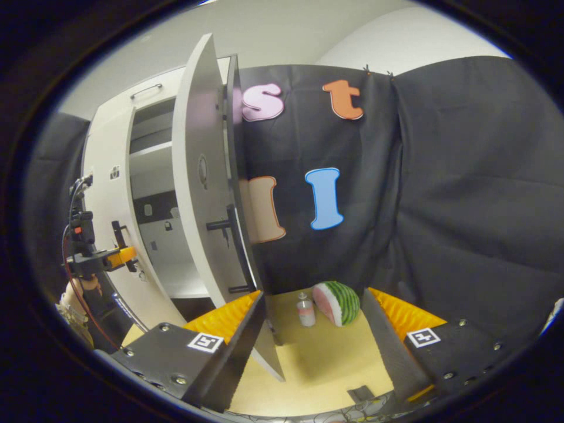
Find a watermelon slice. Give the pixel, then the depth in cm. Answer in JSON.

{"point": [336, 302], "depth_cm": 65.6}

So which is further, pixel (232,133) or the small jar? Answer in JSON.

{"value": "small jar"}

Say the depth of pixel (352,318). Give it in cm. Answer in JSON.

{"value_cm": 66.9}

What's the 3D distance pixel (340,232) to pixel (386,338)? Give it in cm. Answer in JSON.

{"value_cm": 87.2}

